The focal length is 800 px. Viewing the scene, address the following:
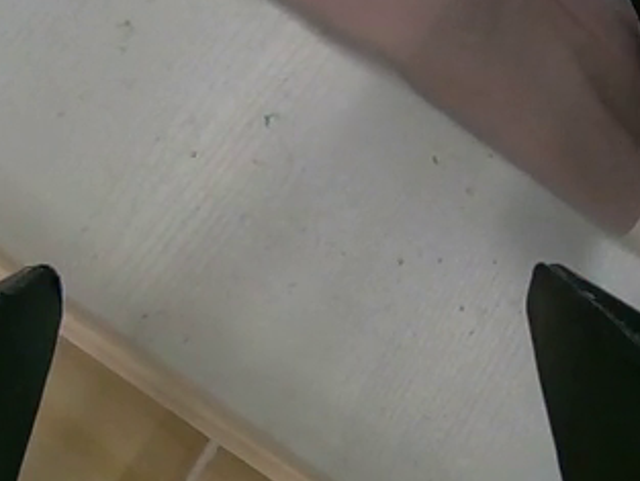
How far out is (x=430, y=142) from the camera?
32.6 centimetres

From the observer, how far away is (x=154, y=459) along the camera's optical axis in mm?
299

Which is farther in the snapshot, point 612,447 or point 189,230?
point 189,230

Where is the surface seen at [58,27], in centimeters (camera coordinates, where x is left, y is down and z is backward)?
(10.3, -8.4, -30.8)

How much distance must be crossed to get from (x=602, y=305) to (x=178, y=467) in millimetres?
214

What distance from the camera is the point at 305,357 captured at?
31.3 cm

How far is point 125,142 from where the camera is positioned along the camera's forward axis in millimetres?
309

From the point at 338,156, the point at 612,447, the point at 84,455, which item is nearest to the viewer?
the point at 612,447

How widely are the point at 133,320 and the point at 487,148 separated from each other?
0.514ft

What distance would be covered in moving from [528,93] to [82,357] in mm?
207

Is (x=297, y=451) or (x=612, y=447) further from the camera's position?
(x=297, y=451)

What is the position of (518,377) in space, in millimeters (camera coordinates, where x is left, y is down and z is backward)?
(-79, 54, -324)

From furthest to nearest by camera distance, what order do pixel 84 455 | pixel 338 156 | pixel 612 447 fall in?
pixel 338 156
pixel 84 455
pixel 612 447

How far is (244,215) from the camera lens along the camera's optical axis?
0.314 meters

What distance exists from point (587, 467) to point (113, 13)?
0.258 m

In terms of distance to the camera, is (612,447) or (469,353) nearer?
(612,447)

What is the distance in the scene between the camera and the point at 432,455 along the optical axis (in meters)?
0.317

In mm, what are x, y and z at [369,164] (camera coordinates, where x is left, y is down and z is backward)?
(-20, -31, -322)

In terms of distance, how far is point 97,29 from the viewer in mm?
310

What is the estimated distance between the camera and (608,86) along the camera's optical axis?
33.8cm

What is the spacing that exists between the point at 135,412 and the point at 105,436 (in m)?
0.013

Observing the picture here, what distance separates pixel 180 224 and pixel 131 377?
7.3 cm

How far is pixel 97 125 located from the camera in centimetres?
30.8
